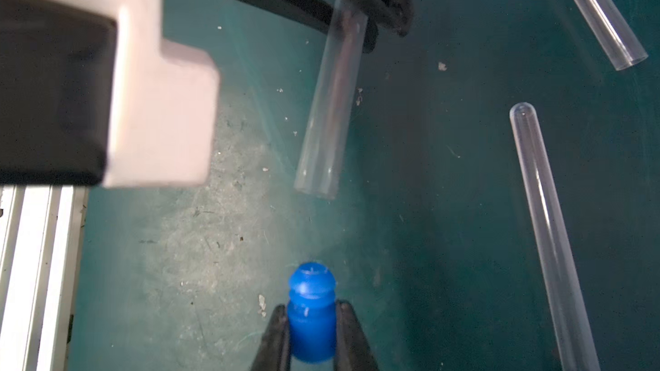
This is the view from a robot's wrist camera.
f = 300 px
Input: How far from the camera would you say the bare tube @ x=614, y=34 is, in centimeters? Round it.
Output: Depth: 21 centimeters.
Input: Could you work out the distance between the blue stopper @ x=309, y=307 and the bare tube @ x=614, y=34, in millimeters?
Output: Estimated: 268 millimeters.
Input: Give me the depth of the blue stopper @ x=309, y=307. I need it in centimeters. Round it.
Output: The depth is 9 centimeters.
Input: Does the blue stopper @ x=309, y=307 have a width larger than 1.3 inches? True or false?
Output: false
